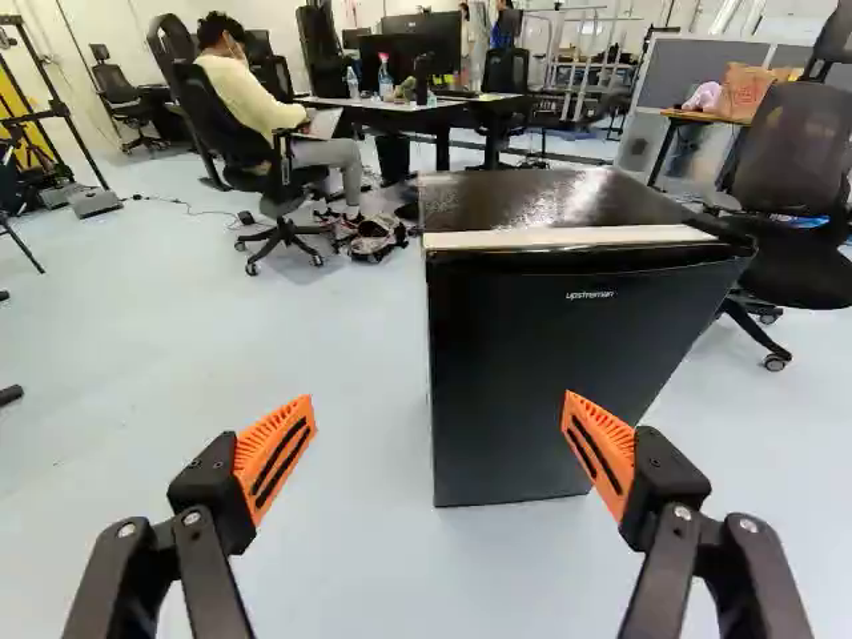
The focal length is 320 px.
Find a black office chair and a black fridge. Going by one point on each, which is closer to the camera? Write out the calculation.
Black office chair: pixel (796, 153), depth ≈ 113.0 cm
Black fridge: pixel (566, 360), depth ≈ 54.7 cm
Comparison: 54.7 < 113.0
Closer: black fridge
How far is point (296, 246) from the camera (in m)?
2.211
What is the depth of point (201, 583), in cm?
8.4
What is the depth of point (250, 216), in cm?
251.8
